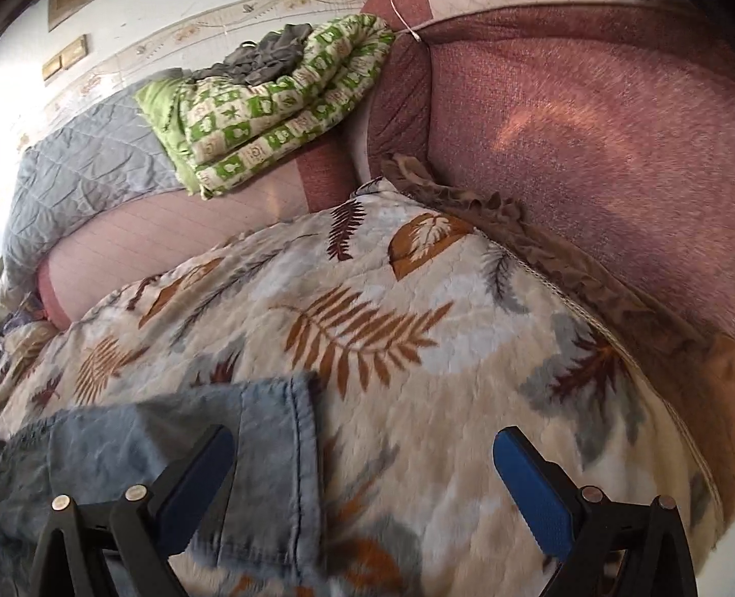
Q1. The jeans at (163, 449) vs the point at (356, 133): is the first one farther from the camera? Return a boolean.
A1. false

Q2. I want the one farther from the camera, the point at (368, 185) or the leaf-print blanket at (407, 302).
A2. It's the point at (368, 185).

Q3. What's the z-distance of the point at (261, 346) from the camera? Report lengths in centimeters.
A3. It's roughly 29.9 centimeters from the lens.

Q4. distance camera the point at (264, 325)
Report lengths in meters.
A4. That's 0.320 meters.

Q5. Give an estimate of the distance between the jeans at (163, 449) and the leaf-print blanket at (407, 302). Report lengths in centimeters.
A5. Somewhere around 26.3 centimeters.

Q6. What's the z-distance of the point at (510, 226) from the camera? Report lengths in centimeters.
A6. I'd say 38.4 centimeters.

